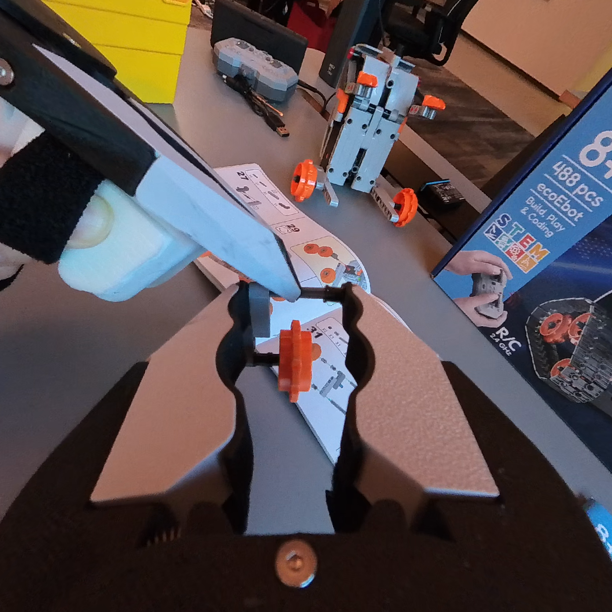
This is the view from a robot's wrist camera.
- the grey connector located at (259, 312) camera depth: 6 inches
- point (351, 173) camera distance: 15 inches
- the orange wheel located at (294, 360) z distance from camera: 5 inches
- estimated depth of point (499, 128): 142 inches
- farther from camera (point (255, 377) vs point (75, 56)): point (255, 377)
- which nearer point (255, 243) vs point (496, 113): point (255, 243)
